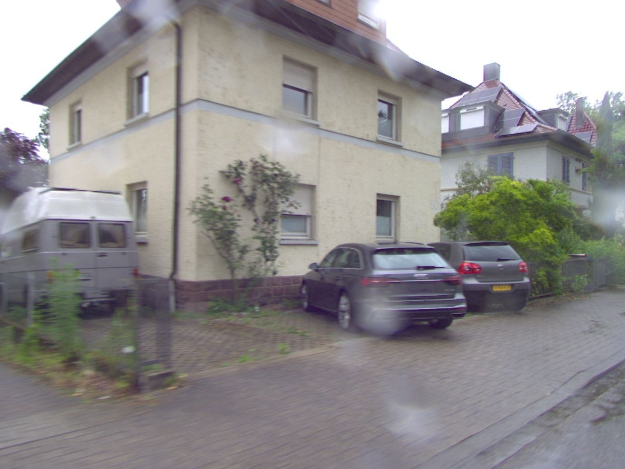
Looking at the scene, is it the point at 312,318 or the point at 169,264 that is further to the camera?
the point at 169,264

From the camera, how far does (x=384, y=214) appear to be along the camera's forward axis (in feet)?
47.6

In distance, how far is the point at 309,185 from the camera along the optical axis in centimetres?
1190

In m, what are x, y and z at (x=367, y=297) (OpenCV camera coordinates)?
(0.79, 0.88, 6.96)

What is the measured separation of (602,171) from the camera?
20619mm

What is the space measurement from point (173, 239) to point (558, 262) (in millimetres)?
9353

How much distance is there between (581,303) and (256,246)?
781 cm

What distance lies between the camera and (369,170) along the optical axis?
44.0ft

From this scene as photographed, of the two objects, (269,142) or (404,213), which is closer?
(269,142)

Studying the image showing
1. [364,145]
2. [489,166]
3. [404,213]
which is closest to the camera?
[364,145]

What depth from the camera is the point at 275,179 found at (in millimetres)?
10576

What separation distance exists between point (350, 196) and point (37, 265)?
774 cm

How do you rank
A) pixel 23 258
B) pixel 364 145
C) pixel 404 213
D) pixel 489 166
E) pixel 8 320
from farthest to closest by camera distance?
pixel 489 166 > pixel 404 213 > pixel 364 145 > pixel 23 258 > pixel 8 320

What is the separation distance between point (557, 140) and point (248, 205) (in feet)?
63.8

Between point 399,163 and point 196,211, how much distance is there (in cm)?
744

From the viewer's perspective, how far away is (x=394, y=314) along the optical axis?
6.93 m

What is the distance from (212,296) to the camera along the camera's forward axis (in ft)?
31.1

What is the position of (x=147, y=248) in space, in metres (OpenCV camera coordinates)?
(-3.89, 0.30, 10.79)

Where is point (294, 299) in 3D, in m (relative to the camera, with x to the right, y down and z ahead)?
(-0.43, 1.46, 10.94)

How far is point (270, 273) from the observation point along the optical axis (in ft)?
35.2

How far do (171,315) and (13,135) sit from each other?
1544 centimetres

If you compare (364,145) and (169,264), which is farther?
(364,145)

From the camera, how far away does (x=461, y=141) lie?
28140 mm
